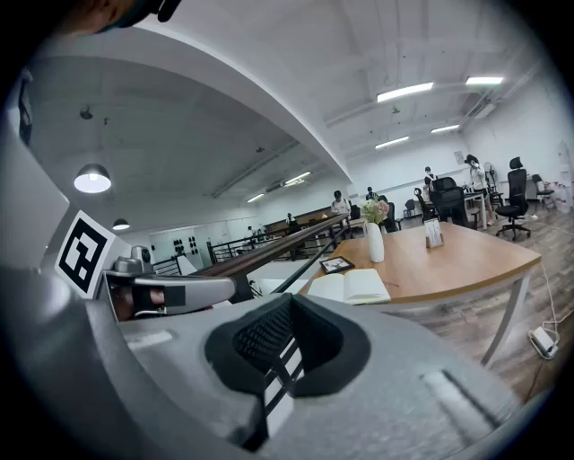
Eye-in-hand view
Straight-line distance, the surface at x=276, y=176 to the vase at pixel x=374, y=240: 5.66m.
Straight-line distance, the railing at pixel x=269, y=248 to the notebook at pixel x=350, y=287: 0.39m.
Straight-line distance, the surface at x=300, y=152 to the surface at x=349, y=133: 1.70m.
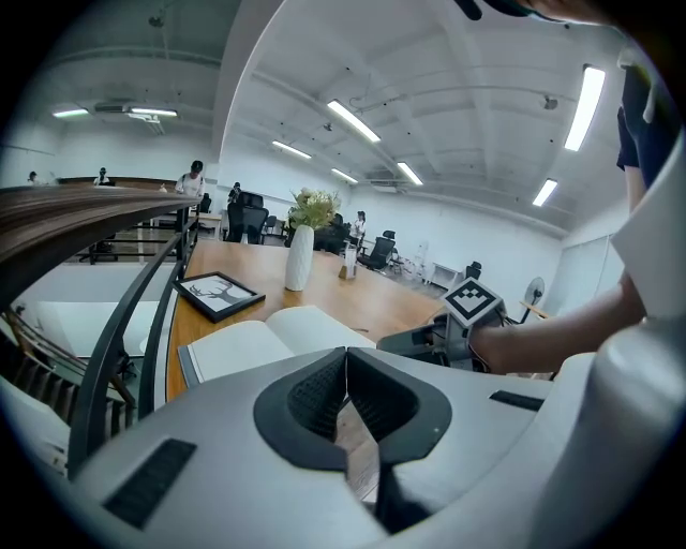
Straight-line distance, the notebook at pixel x=268, y=337 to the surface at x=394, y=157: 5.53m.
Straight-line distance, the surface at x=373, y=232 to the surface at x=307, y=277: 5.96m.
Straight-line distance, the surface at x=328, y=355 to the surface at x=364, y=160: 6.01m.
